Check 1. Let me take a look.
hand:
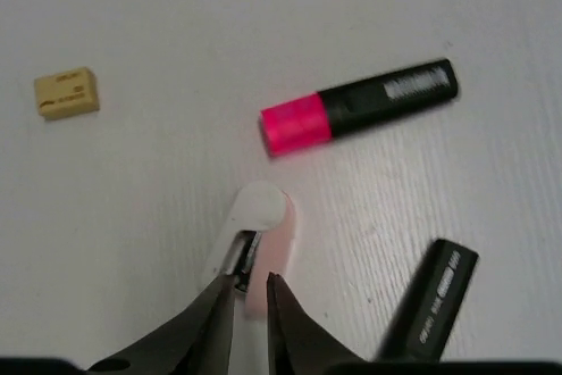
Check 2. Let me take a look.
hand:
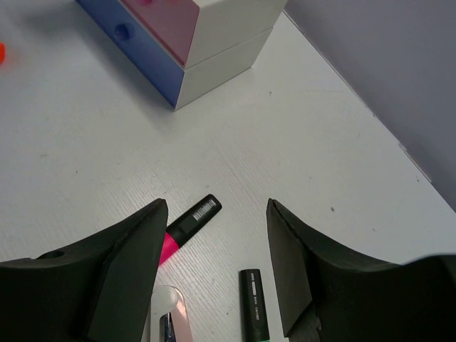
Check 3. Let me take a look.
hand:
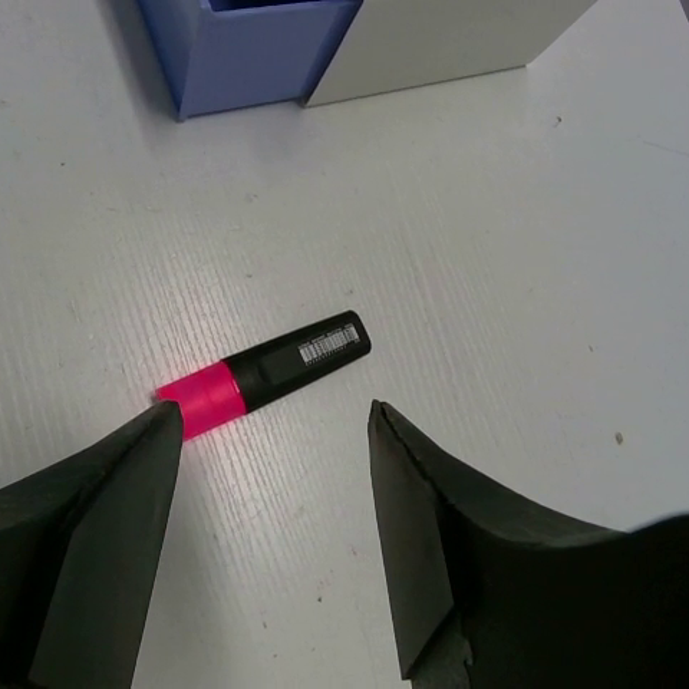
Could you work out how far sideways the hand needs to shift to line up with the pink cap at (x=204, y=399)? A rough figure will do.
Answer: Left by 34 mm.
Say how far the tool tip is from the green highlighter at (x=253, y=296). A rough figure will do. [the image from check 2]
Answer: About 199 mm.
